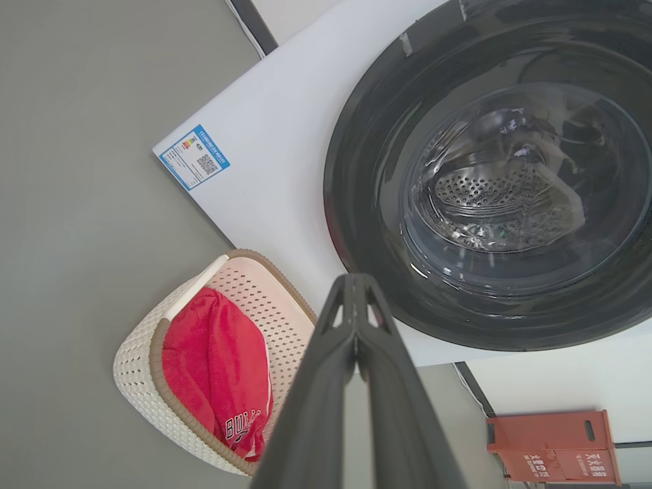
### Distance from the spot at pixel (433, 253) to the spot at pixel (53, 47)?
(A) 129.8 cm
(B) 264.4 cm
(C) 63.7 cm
C

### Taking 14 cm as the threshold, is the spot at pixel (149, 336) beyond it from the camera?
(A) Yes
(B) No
A

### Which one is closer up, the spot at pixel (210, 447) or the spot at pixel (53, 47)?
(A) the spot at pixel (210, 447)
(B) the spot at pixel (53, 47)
A

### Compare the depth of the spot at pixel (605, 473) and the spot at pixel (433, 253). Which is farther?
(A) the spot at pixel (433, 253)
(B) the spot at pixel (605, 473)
B

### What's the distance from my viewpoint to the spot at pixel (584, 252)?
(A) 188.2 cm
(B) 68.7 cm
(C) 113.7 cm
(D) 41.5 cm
D

